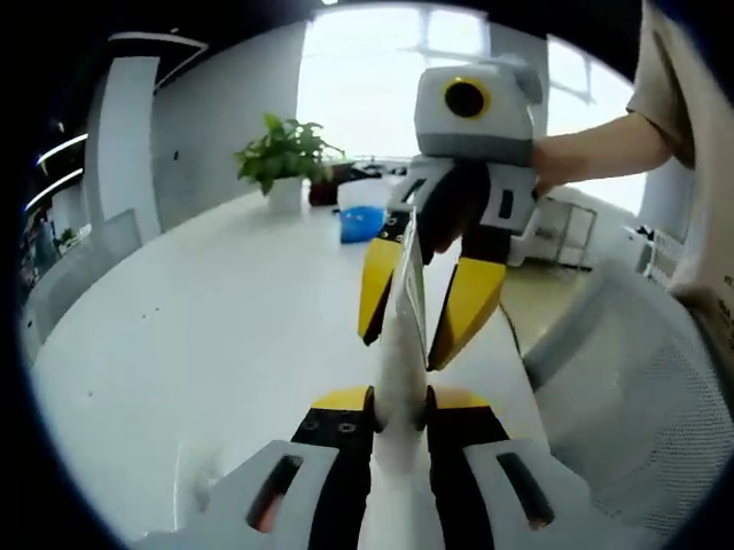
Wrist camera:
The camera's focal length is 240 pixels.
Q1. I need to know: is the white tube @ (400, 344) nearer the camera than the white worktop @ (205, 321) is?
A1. yes

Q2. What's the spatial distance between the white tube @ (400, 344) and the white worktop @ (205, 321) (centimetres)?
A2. 35.3 cm

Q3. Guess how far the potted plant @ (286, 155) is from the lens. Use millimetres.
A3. 640 mm

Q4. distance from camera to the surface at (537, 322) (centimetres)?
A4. 140.9 cm

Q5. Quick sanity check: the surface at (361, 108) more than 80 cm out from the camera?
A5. yes

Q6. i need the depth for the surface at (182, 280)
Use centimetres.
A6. 37.5 cm

